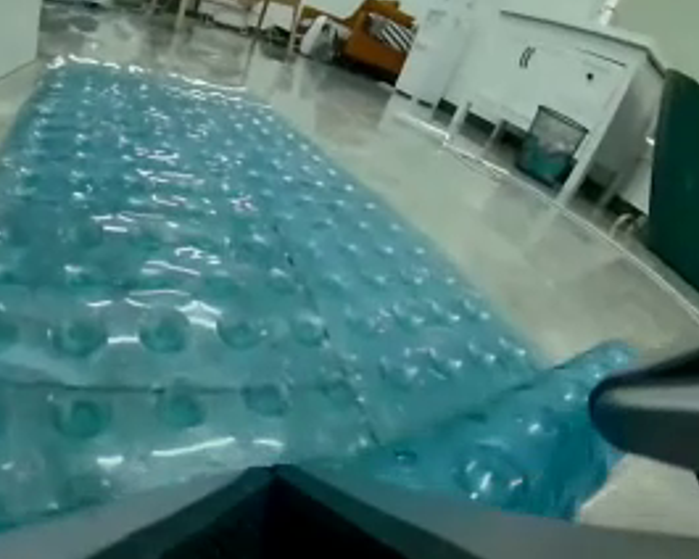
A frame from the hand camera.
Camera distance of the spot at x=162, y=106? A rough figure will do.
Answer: approximately 49 centimetres
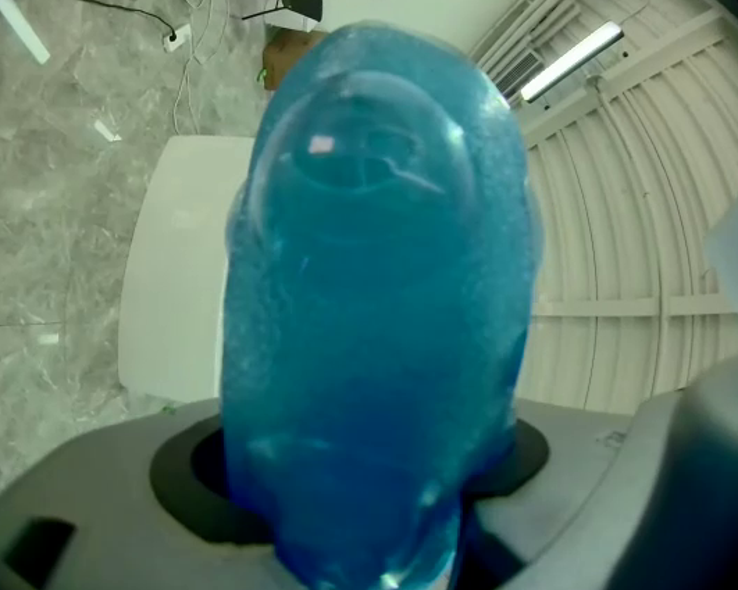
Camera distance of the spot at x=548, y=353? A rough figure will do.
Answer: approximately 152 centimetres
